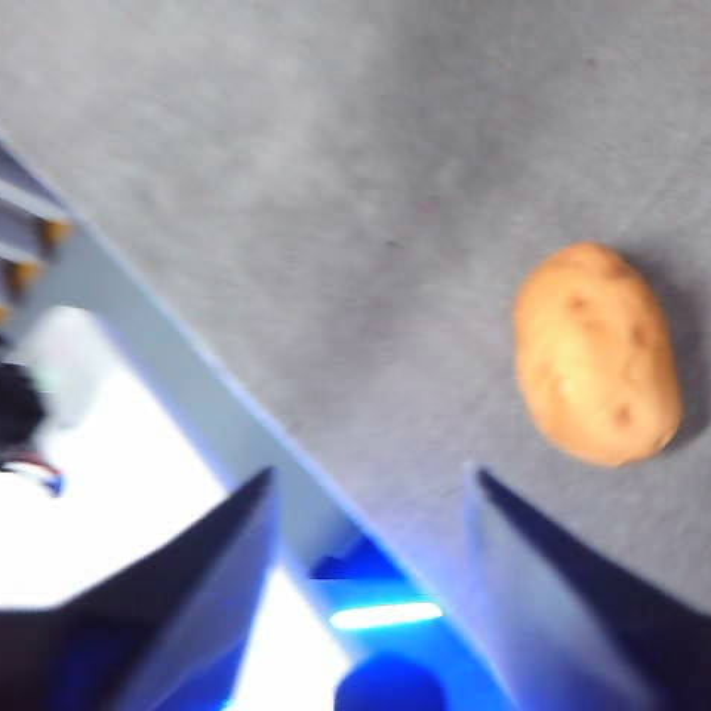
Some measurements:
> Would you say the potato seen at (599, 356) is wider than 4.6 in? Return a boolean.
False
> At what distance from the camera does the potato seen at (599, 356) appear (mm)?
263 mm.
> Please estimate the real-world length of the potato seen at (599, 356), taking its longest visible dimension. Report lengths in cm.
9.4 cm.
